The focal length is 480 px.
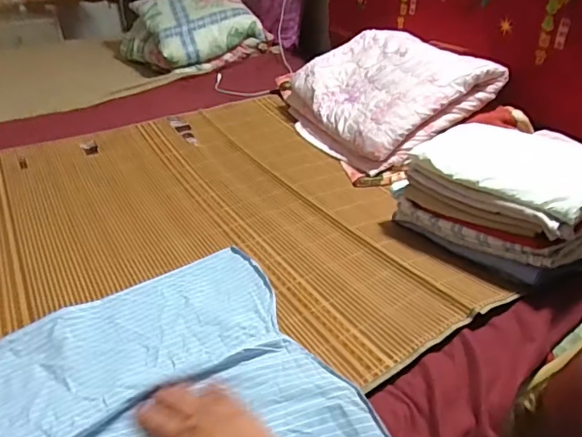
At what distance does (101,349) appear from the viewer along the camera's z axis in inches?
24.20

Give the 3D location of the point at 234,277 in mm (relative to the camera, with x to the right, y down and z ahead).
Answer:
(-84, 89, 741)

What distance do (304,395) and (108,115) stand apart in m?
0.997

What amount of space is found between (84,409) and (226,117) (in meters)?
0.882

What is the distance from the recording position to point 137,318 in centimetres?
66.1

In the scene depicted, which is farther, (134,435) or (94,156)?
(94,156)

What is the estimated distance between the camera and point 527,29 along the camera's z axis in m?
0.985

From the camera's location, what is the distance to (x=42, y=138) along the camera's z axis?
117.6cm

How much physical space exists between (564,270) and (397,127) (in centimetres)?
45.2

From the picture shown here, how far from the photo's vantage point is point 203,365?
22.55 inches

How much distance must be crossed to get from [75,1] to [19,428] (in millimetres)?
2525

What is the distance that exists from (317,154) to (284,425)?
27.21 inches

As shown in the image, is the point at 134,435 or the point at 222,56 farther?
the point at 222,56

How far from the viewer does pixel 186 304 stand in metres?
0.690

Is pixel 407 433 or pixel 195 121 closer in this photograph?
pixel 407 433

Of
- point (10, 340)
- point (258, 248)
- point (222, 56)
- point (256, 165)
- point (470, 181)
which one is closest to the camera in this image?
point (10, 340)

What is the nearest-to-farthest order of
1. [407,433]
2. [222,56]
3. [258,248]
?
[407,433], [258,248], [222,56]

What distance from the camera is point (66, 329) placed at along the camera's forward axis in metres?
0.640

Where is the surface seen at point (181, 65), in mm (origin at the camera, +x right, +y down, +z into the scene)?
(-341, -477, 1538)

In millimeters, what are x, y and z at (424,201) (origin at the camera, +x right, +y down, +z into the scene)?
(216, -27, 770)

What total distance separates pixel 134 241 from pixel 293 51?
112.5 centimetres

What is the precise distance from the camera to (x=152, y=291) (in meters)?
0.709

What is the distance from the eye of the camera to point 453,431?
512 mm
